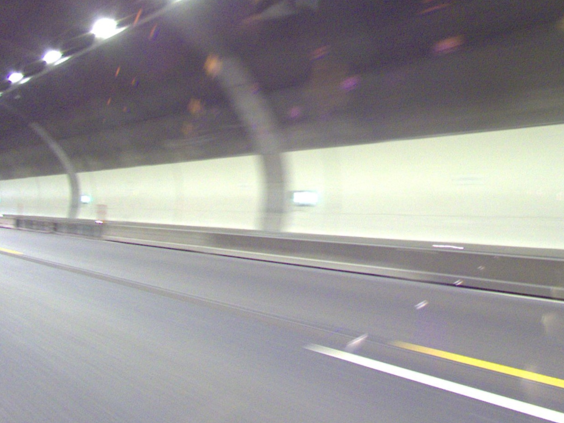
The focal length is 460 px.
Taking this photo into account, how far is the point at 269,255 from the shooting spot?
10212mm

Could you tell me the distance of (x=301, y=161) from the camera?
55.3ft

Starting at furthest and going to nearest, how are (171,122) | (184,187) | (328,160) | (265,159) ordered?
(184,187) → (171,122) → (265,159) → (328,160)

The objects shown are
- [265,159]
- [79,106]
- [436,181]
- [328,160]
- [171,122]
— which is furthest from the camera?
[79,106]

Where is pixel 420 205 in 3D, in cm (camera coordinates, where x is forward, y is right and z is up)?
(1345, 414, 17)

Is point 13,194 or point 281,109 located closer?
point 281,109

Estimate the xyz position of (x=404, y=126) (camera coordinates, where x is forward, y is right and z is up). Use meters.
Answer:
(13.37, 3.67, 2.46)

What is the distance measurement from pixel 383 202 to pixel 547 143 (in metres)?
5.12

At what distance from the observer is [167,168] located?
2362 centimetres

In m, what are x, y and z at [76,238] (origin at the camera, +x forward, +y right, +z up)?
(17.15, -7.25, -0.90)

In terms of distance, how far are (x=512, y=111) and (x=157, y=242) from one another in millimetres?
10256

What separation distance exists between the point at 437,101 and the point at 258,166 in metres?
8.34

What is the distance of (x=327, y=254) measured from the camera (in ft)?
29.5

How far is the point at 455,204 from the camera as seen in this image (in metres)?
12.7

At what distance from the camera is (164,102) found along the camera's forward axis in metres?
20.2

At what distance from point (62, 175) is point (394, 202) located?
26893mm

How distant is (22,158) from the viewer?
37.0 m

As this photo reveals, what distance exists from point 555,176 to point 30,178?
38079mm

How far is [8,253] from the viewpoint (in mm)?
12660

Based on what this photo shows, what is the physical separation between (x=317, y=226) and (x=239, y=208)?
453 cm

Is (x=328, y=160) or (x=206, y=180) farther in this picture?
(x=206, y=180)

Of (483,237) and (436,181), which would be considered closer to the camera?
(483,237)

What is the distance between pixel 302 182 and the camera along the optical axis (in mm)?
17038
